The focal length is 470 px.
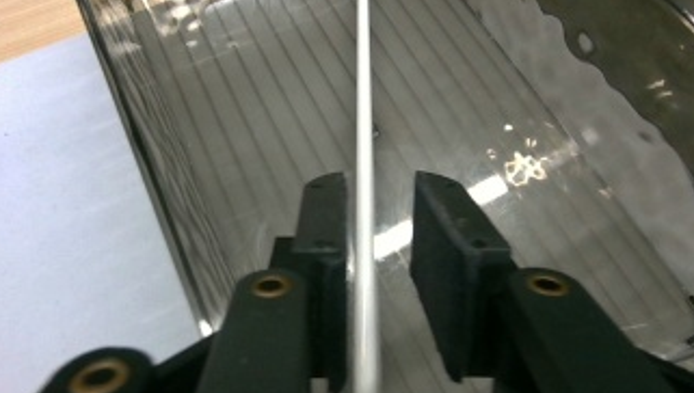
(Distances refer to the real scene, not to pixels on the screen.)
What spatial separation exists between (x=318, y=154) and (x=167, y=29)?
0.101 m

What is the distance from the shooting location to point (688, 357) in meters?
0.168

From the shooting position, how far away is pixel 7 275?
183 millimetres

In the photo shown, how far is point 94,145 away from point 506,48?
0.189m

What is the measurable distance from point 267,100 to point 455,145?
0.275 feet

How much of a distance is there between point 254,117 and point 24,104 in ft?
0.352

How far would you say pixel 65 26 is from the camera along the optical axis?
24.1 cm

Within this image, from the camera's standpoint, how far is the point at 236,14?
22.3 centimetres

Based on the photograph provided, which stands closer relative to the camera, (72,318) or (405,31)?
(72,318)

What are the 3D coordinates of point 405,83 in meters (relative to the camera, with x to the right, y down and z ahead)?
(0.026, -0.051, 0.208)

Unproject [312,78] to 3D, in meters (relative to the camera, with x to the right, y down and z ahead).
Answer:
(-0.016, -0.053, 0.209)

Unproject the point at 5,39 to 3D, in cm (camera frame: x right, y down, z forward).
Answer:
(-18.1, -8.3, 24.1)

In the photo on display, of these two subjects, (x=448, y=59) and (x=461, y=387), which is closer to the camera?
(x=461, y=387)

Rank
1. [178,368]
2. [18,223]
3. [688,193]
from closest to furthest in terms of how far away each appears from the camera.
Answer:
[178,368] → [688,193] → [18,223]

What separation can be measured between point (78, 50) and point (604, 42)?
0.745 ft

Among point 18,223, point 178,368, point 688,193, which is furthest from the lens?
point 18,223

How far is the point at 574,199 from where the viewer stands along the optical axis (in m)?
0.189

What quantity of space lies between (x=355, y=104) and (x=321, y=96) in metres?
0.016

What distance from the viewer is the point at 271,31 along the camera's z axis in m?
0.219

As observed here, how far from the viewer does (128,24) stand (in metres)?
0.216

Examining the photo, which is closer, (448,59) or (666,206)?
(666,206)

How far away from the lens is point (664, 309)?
0.573 ft

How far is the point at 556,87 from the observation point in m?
0.194
